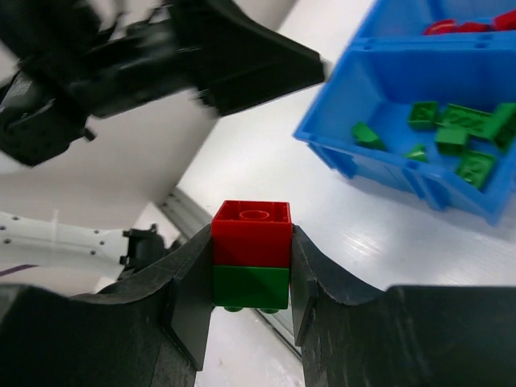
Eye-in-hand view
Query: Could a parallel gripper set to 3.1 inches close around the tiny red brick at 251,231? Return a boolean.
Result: True
